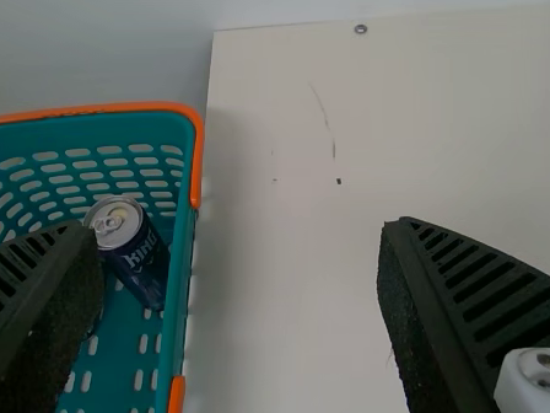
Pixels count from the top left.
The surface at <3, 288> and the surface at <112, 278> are 19.3 in apart.
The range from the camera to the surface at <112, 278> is 22.0 in.
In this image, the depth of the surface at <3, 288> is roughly 3.7 in.
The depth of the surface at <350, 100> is 18.9 in.
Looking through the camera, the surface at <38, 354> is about 3.4 in away.
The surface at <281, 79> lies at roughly 19.8 in from the camera.
